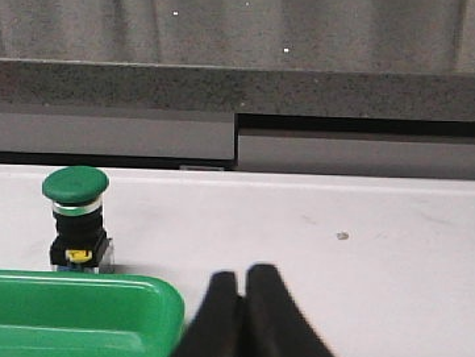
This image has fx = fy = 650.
The arm's lateral step to align the jaws with the green button is 101 mm to the left.
The along-axis distance from the fingertips to the green button works out to 249 mm.
